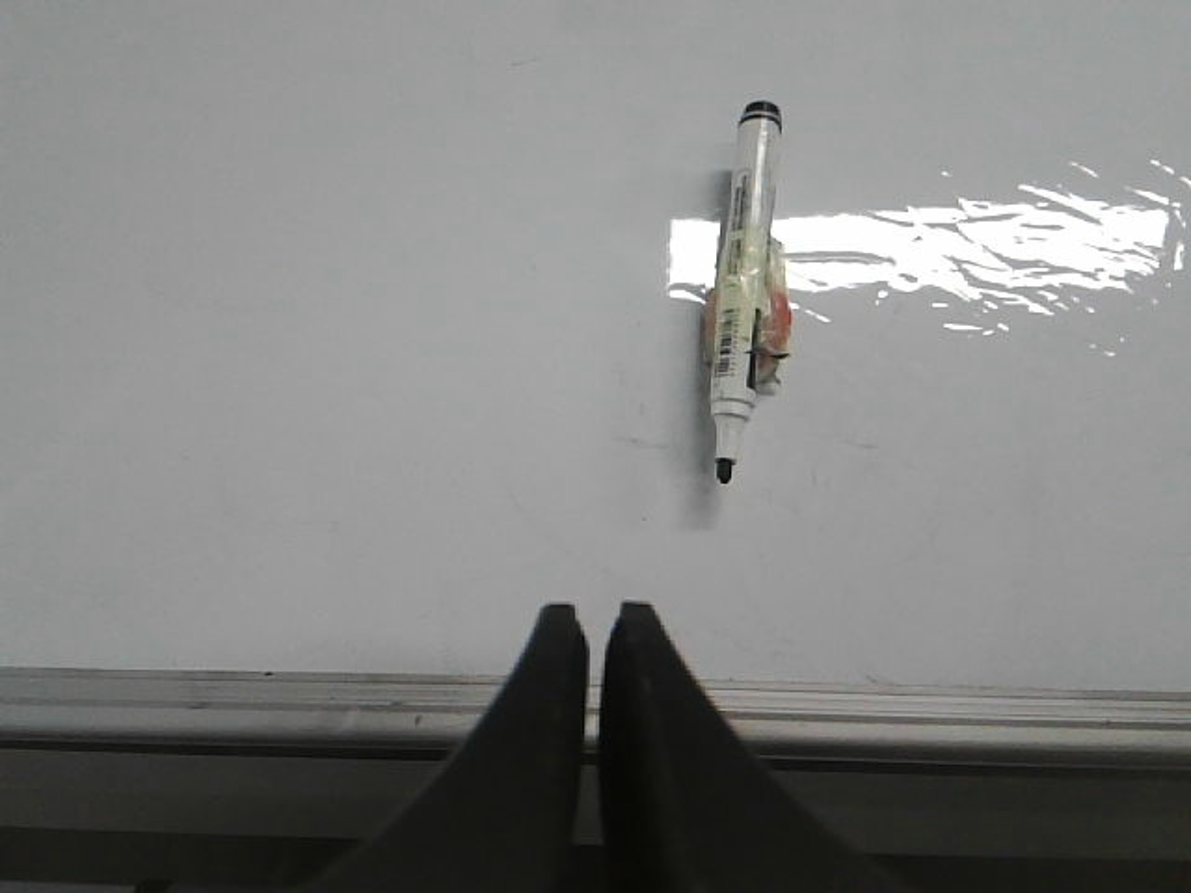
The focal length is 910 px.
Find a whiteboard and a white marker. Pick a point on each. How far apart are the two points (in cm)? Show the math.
Whiteboard: at (354, 268), depth ≈ 33.4 cm
White marker: at (741, 268), depth ≈ 30.4 cm
Gap across the image ≈ 13.6 cm
Depth gap = 33.4 - 30.4 = 3.0 cm
Straight-line distance = sqrt(gap across the image^2 + depth gap^2) = sqrt(13.6^2 + 3.0^2) = 13.9 cm
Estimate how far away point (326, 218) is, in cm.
34.1
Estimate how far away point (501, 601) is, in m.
0.29
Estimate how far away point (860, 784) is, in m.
0.28
